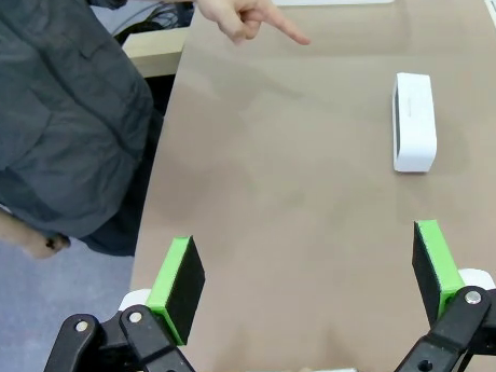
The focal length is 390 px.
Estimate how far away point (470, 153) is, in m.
0.545
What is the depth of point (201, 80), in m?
0.655
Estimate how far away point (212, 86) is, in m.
0.646
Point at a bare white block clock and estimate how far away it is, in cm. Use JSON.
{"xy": [415, 120], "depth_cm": 49.9}
